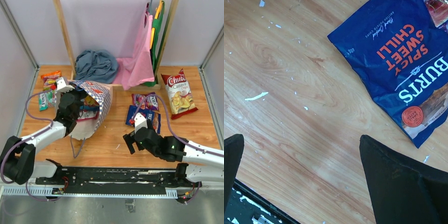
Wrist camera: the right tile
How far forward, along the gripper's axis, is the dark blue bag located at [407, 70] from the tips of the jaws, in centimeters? About 13.3 centimetres
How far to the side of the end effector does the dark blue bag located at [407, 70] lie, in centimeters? 13.8 centimetres to the right
